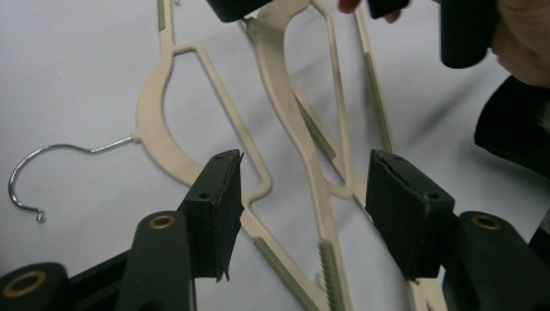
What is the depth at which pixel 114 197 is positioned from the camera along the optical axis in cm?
17.9

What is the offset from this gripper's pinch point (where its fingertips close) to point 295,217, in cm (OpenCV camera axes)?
(0.3, 3.3, 7.0)

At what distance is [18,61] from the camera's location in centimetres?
22.4

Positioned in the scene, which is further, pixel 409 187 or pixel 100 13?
pixel 100 13

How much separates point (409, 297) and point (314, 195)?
82 millimetres

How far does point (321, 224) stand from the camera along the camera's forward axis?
0.182m

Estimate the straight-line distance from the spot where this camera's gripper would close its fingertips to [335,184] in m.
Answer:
0.091

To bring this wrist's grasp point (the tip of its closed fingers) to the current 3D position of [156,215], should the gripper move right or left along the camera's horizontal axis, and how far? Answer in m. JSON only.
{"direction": "left", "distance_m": 0.039}

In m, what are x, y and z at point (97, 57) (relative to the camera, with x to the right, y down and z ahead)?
(-0.148, -0.082, 0.233)

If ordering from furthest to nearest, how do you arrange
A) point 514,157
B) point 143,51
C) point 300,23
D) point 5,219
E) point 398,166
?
point 300,23
point 143,51
point 514,157
point 5,219
point 398,166

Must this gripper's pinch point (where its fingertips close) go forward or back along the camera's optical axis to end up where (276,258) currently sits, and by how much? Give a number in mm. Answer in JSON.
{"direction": "forward", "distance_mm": 55}

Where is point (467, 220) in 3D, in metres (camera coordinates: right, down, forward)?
(0.047, 0.016, 0.068)

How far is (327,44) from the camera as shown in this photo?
0.268 m

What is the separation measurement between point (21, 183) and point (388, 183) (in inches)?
8.52

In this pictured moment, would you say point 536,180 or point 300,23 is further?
point 300,23

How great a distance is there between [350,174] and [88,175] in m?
0.177

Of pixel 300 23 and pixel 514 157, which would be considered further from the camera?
pixel 300 23

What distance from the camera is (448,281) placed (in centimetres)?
6.9

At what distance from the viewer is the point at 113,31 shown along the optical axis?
0.818 ft

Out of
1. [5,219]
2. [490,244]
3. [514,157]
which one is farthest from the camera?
[514,157]

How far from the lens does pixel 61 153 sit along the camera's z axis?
7.47 inches

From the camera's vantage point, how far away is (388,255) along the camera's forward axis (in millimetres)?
177

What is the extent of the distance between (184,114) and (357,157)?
5.28 inches

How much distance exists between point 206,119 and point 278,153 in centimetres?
6.1

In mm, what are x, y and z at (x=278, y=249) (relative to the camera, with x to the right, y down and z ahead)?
(2, 57, 171)

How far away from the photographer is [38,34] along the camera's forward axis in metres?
0.240

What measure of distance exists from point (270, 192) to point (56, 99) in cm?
17.6
